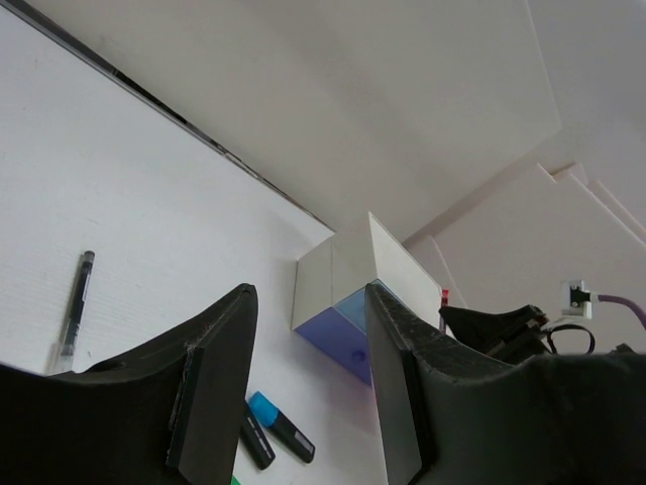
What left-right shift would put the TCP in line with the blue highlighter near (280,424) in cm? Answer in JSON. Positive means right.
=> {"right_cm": -4.6}
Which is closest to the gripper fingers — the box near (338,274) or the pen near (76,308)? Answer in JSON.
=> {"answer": "pen"}
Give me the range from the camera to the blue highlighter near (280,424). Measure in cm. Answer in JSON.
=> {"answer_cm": 44.6}
